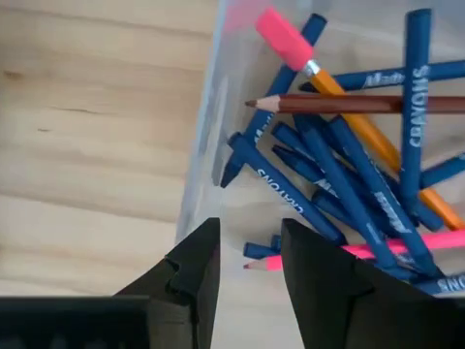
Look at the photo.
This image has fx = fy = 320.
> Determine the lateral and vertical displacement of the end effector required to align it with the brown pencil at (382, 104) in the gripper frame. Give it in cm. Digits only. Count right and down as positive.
[5.4, -3.8]
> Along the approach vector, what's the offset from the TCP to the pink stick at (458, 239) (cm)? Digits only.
3.2
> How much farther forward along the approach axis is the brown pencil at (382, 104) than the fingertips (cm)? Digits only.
3.4
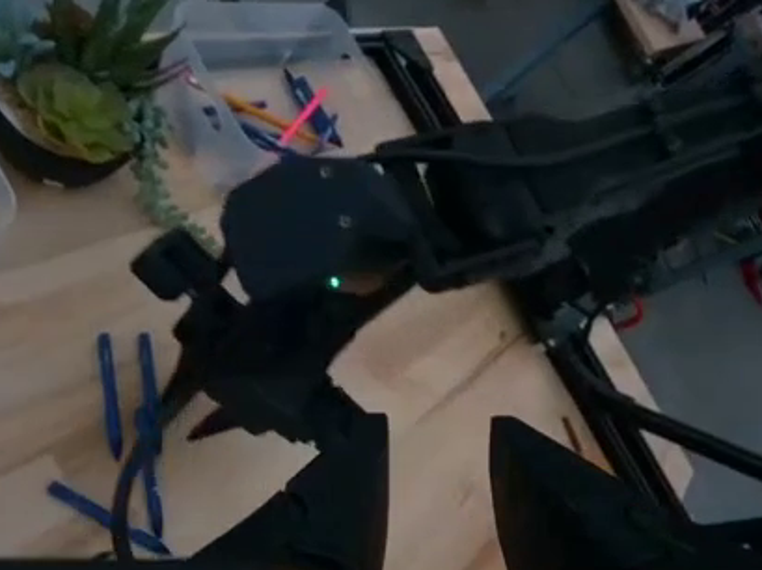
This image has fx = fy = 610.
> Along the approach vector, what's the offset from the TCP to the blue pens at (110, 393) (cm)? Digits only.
27.3
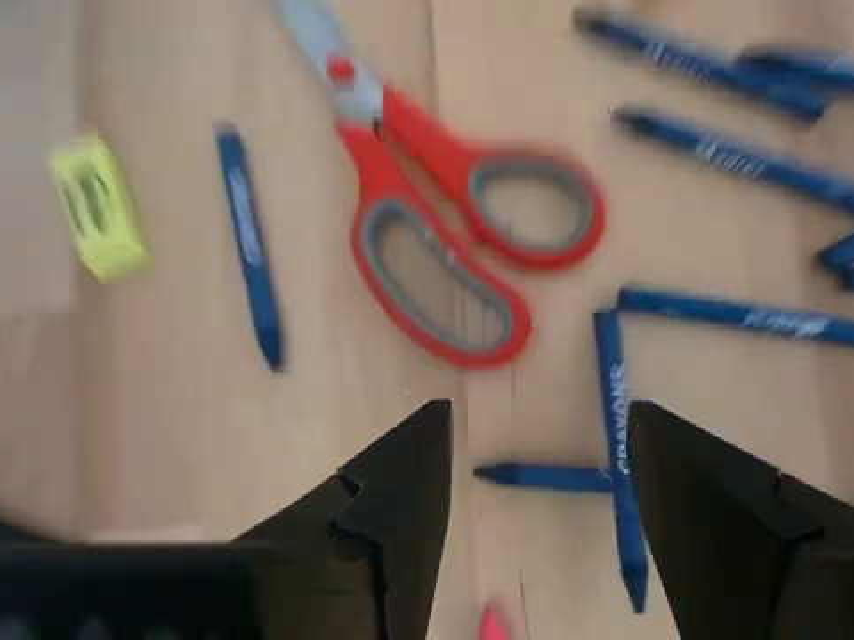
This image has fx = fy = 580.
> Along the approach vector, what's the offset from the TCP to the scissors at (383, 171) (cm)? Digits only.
10.2
